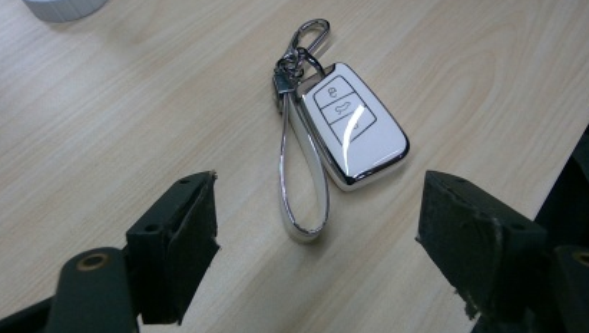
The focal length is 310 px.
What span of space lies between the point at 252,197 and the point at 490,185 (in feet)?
0.380

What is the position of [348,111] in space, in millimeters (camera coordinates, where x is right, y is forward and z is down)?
(27, 153, -27)

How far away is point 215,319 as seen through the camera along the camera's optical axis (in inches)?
5.05

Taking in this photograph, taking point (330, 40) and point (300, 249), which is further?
point (330, 40)

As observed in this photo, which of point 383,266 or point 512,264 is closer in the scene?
point 512,264

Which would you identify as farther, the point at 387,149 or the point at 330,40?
the point at 330,40

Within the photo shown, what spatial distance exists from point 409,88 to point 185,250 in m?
0.153

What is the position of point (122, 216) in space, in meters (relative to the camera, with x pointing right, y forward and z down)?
(-0.083, 0.150, 0.024)

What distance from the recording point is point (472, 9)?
0.206 metres

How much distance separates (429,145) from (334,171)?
56 mm

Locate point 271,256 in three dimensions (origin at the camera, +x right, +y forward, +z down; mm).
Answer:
(-10, 139, 40)

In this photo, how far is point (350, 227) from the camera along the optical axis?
14.4 cm

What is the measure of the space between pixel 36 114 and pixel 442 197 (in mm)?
217

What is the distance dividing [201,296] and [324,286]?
2.09 inches

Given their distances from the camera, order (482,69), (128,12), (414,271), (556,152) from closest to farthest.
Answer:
(414,271) → (556,152) → (482,69) → (128,12)

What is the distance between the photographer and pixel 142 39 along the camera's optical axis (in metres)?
0.204

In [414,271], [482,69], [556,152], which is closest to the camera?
[414,271]

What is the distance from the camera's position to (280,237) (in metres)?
0.143

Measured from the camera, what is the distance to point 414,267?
13.5 cm

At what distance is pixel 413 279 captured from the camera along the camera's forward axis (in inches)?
5.22

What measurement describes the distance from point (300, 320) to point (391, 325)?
0.122 feet

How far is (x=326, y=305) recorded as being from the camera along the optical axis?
0.129 meters

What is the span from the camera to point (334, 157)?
14.5 centimetres
